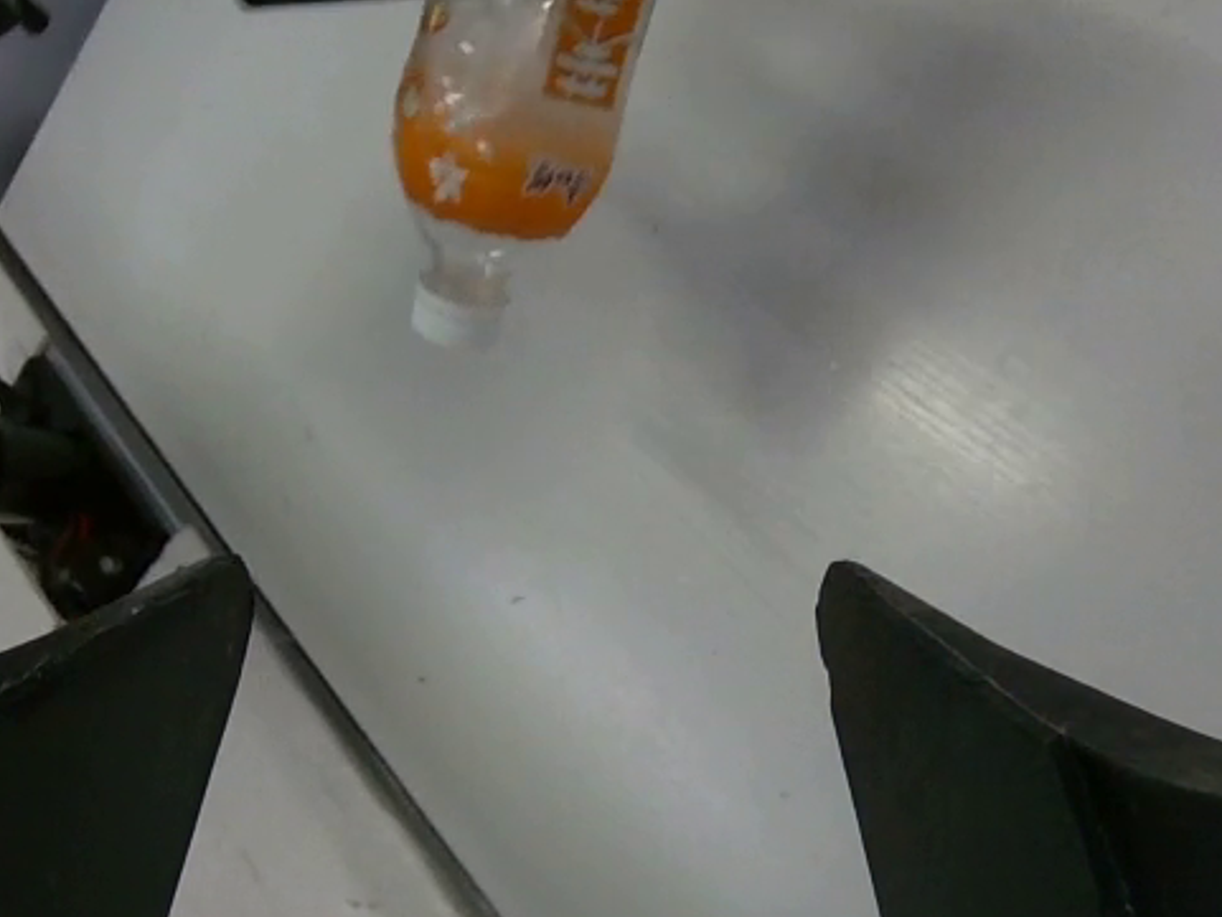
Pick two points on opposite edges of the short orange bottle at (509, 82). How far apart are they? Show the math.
Physical size ≈ 6.2 cm
Opposite edges: (411, 55), (622, 113)
Size in the image = √((622 - 411)² + (113 - 55)²) = 219 px
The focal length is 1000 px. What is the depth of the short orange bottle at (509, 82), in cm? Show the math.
Depth = focal length × physical size / size in the image = 1000 × 6.2 / 219 = 28.3 cm
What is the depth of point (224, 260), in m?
0.611
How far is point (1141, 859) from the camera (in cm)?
6.4
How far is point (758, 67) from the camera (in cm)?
43.7
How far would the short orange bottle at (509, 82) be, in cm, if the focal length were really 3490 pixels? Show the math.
Depth = focal length × physical size / size in the image = 3490 × 6.2 / 219 = 98.8 cm
